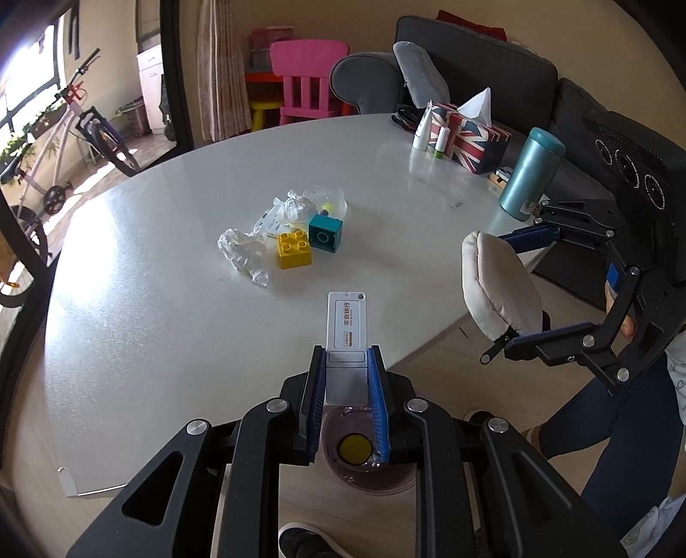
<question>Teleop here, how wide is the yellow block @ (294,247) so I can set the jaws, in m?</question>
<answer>about 0.031 m</answer>
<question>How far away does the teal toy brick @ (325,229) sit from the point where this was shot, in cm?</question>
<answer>about 25.9 cm</answer>
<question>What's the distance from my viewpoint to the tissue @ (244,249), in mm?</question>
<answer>about 235 mm</answer>
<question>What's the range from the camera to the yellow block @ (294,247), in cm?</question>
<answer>about 25.8 cm</answer>
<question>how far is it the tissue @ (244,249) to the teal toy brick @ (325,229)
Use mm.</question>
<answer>about 83 mm</answer>
